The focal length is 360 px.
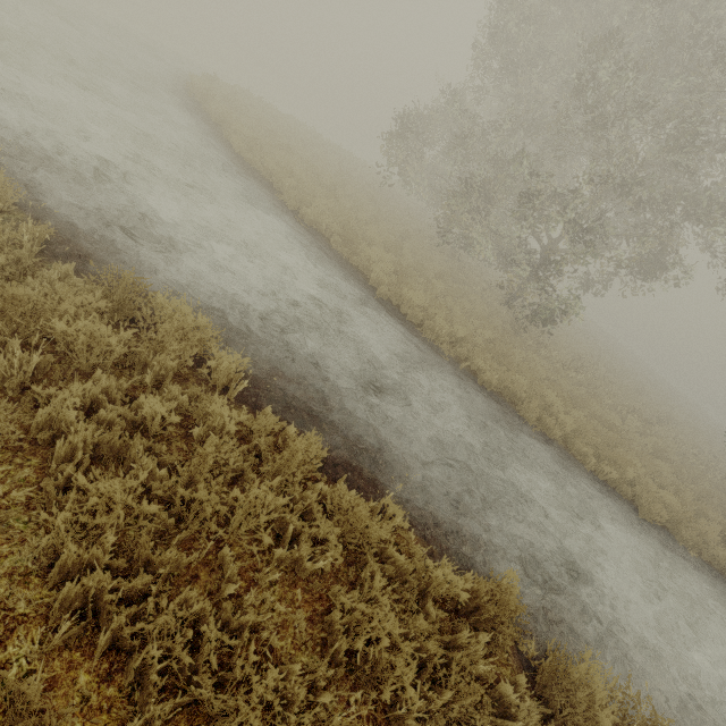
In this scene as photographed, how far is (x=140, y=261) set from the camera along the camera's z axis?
18.7ft

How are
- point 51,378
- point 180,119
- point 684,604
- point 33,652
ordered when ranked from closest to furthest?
point 33,652
point 51,378
point 684,604
point 180,119

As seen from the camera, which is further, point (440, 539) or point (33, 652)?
point (440, 539)

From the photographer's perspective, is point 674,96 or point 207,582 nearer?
point 207,582

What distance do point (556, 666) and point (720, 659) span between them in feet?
19.1

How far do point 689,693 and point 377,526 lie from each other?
6118mm

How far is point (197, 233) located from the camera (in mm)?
7480

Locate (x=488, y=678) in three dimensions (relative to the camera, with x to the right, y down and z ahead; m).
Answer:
(1.17, 2.95, 3.39)

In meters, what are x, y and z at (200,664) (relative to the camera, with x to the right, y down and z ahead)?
(-1.10, 2.04, 2.46)

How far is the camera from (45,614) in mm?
2383

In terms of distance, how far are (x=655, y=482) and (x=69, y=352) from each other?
15.1m

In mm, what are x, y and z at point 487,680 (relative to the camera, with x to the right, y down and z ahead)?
(1164, 2972, 3402)

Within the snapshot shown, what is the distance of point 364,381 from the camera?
681 centimetres

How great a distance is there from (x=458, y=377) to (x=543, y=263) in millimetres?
7275

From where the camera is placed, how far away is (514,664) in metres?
4.09

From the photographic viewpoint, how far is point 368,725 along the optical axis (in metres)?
2.92

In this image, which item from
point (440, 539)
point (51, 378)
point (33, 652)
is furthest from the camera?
point (440, 539)

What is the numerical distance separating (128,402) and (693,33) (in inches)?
692

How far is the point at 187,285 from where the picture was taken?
5.96 metres

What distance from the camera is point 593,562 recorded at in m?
6.71

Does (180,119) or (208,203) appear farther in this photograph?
(180,119)

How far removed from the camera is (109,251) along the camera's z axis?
5418 mm

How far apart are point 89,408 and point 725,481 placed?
2315cm
